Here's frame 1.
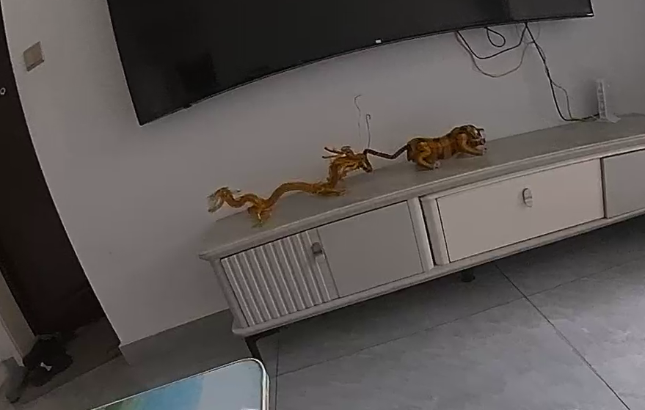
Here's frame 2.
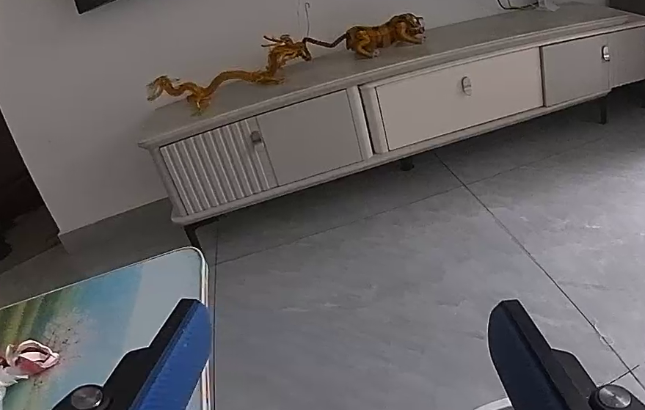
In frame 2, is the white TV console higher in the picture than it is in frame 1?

yes

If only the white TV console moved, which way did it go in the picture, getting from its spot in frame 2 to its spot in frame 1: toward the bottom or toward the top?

toward the bottom

